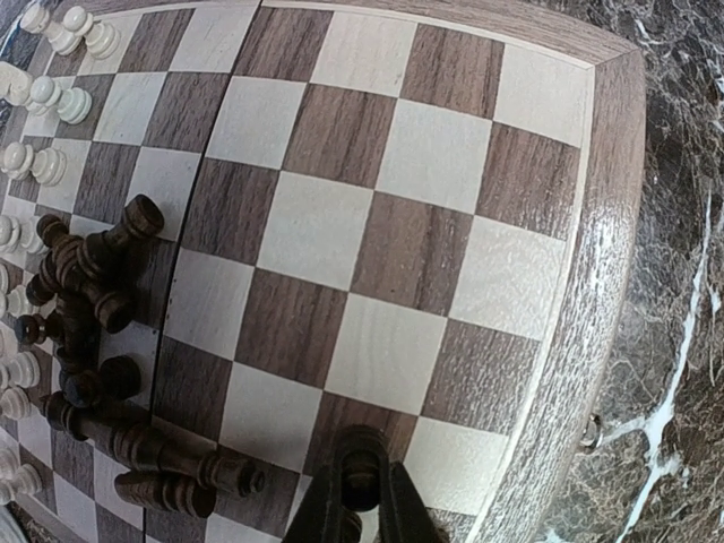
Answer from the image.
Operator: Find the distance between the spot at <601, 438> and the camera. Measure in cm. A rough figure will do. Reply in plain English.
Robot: The spot at <601, 438> sits 12 centimeters from the camera.
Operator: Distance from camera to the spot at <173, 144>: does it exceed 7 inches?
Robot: No
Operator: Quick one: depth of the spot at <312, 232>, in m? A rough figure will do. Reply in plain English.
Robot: The distance from the camera to the spot at <312, 232> is 0.11 meters.
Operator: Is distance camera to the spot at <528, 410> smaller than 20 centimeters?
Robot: Yes
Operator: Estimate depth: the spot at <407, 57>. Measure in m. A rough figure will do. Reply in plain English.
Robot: From where the picture was taken, the spot at <407, 57> is about 0.11 meters away.
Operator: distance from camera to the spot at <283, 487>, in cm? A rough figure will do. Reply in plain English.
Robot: The camera is separated from the spot at <283, 487> by 11 centimeters.
